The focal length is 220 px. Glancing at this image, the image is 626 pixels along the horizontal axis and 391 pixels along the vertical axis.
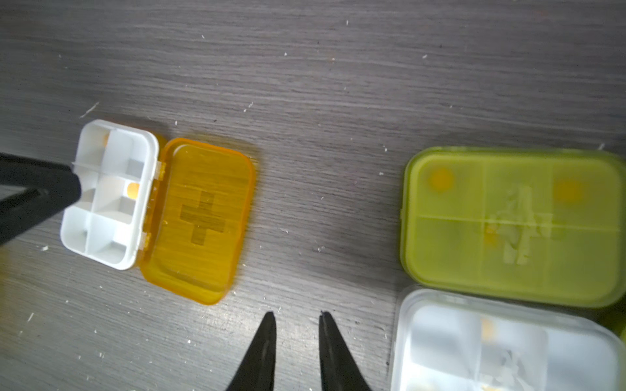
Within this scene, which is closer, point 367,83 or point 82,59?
point 367,83

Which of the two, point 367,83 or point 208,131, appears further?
point 208,131

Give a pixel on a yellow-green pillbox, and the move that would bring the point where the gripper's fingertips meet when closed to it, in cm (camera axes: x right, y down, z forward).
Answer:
(514, 223), offset (10.2, -3.9, 1.2)

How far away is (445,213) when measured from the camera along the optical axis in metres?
0.11

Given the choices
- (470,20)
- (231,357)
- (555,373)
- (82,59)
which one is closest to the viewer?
(555,373)

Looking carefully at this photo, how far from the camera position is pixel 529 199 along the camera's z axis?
106mm

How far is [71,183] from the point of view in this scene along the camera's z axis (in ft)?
0.40

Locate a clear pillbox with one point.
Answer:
[501,342]

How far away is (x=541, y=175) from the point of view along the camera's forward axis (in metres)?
0.10

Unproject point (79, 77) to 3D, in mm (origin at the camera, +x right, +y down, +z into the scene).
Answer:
(-193, -96, 187)

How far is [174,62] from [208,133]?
2.40 inches

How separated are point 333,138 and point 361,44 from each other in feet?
0.19

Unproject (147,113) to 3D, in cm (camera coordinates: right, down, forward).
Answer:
(-12.4, -6.1, 17.2)

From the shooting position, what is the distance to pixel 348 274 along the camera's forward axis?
0.459ft

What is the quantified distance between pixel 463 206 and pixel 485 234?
1.6 cm

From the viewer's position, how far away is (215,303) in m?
0.16

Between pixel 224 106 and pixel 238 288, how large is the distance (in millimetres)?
122

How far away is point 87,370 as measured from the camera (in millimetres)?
178

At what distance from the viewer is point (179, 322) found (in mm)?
163
